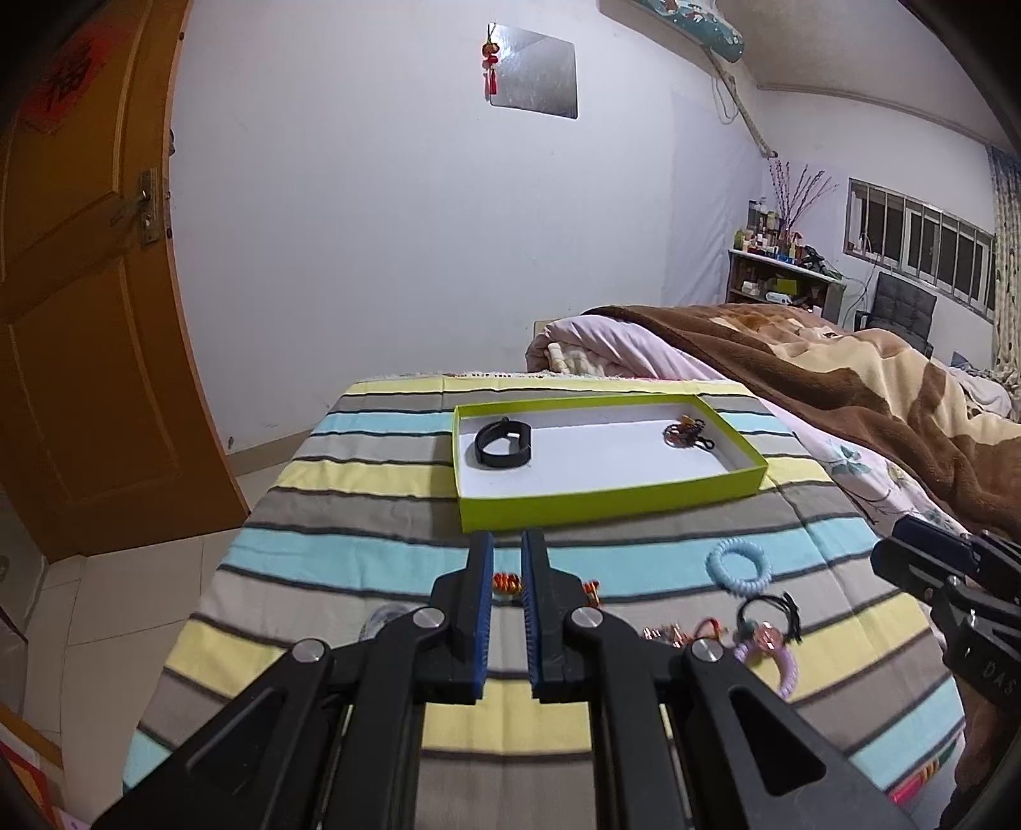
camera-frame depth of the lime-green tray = 37 centimetres
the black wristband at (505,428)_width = 5 centimetres
